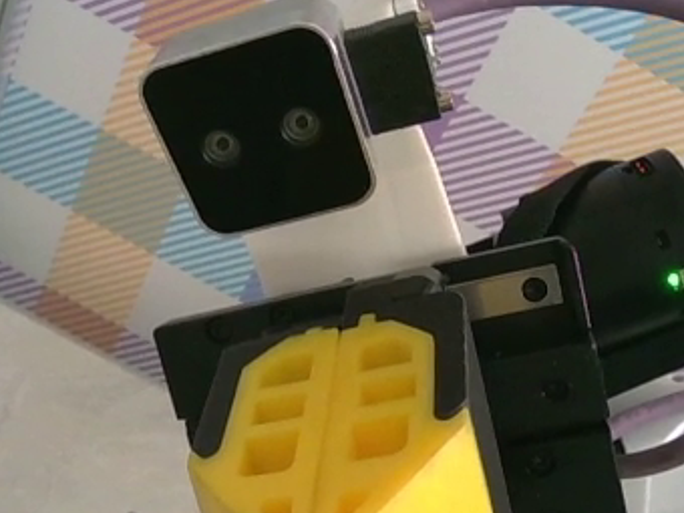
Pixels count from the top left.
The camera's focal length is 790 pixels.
Quick one: depth of the point at x=441, y=467? Tell me briefly.
About 11.8 cm.

In the actual world, the point at x=630, y=230 is how far from the point at x=441, y=467? Tell me briefly.
Around 14.7 cm, point to point.

In this picture, how far from the camera is the point at x=630, y=230? Tell me briefly.
That's 23.9 cm.

